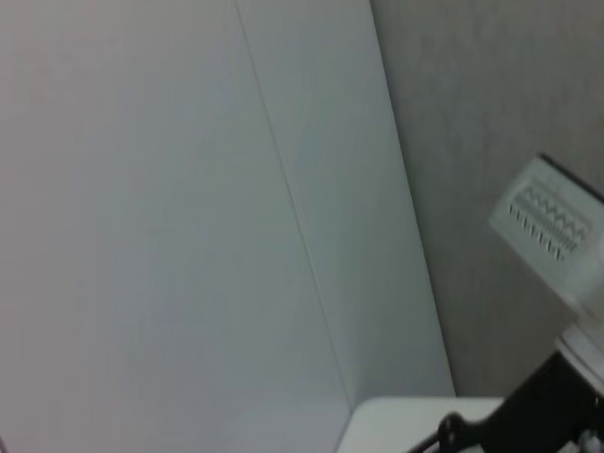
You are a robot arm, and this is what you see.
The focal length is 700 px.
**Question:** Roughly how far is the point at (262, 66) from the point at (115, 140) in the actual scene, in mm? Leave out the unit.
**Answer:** 199

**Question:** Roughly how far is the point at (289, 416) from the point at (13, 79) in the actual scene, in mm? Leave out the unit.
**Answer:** 370

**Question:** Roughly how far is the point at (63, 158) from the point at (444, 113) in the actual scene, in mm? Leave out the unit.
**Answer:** 550

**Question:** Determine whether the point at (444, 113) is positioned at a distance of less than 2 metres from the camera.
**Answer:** yes

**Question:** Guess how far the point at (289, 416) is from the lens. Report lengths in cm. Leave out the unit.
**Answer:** 61.1

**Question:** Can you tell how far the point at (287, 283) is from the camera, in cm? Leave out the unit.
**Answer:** 62.0

